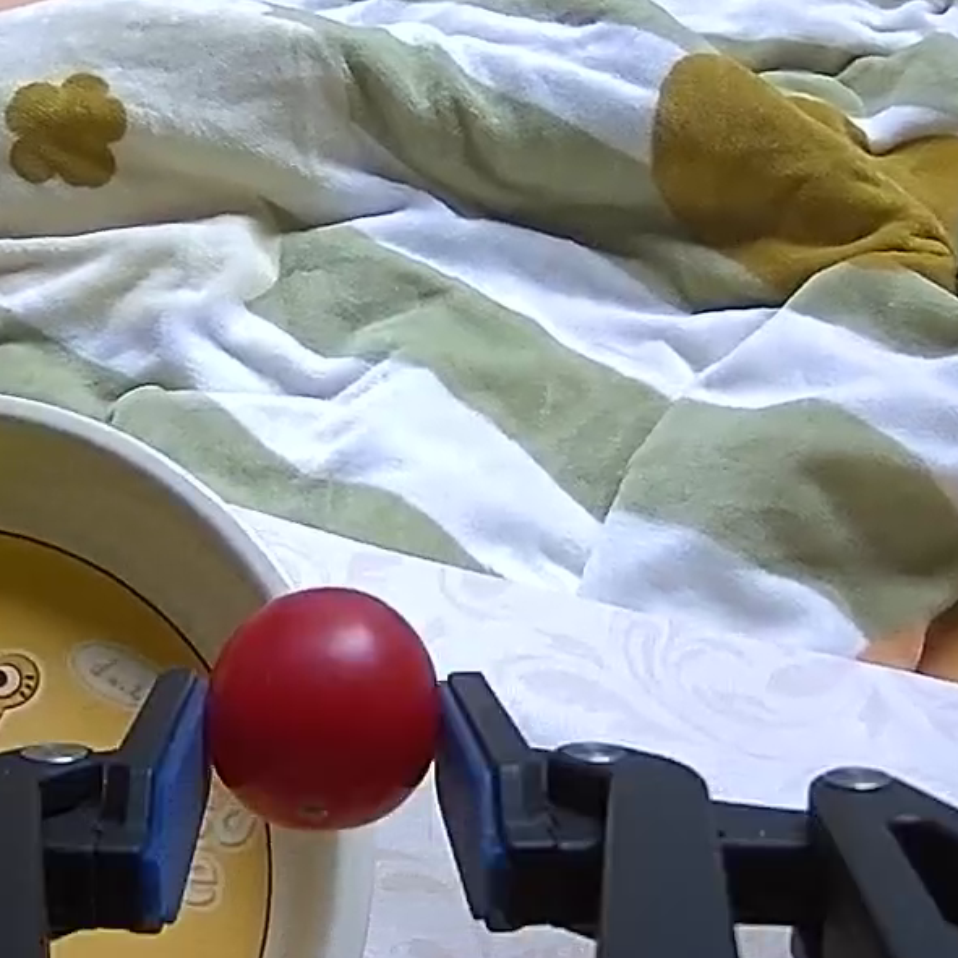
Q1. Edge to edge, how wide is the small glossy red round fruit at (x=320, y=692)?
1. 8 millimeters
2. 26 millimeters
3. 15 millimeters
A1. 2. 26 millimeters

Q2. How far is the cloth at (x=545, y=130) from me, looking through this camera?
1. 1029 millimeters
2. 564 millimeters
3. 309 millimeters
A2. 2. 564 millimeters

Q3. What distance separates the small glossy red round fruit at (x=320, y=692) from the cloth at (x=545, y=130)?
1. 53 millimeters
2. 230 millimeters
3. 479 millimeters
4. 110 millimeters
A3. 3. 479 millimeters

